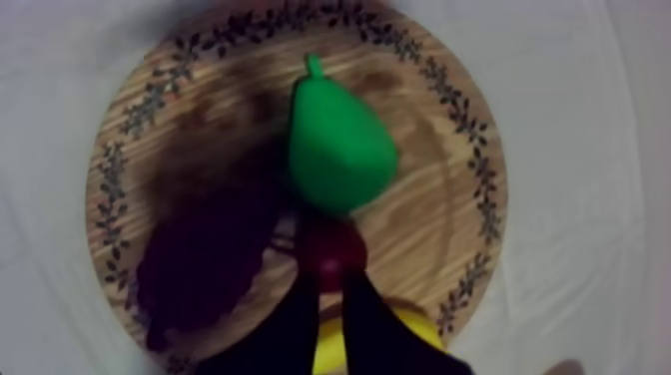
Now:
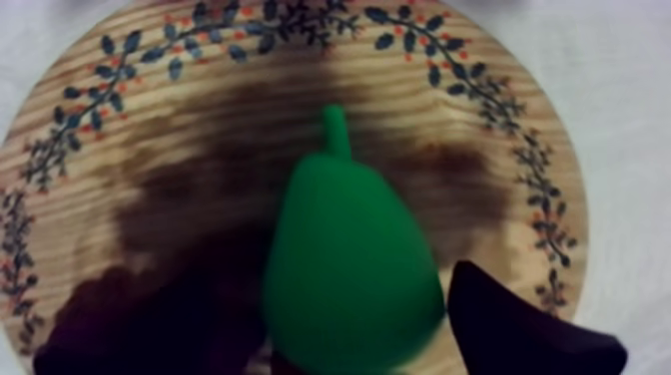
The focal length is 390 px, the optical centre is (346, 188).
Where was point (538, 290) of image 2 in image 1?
[470, 164]
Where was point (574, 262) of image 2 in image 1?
[490, 141]
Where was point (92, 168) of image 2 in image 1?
[173, 116]
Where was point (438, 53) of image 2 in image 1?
[363, 23]
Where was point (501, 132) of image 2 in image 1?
[410, 60]
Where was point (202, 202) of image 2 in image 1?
[244, 128]
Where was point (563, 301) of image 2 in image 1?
[493, 172]
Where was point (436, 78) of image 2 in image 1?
[365, 36]
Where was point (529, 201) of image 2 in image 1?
[441, 101]
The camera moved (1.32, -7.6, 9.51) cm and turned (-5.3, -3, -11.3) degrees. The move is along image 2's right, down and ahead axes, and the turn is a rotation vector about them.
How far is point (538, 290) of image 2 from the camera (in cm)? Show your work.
In image 1: (470, 164)
Lens distortion: too large to triangulate
Estimated depth: about 17.5 cm
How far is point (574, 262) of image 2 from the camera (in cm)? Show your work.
In image 1: (490, 141)
Lens distortion: too large to triangulate
Estimated depth: about 17.1 cm
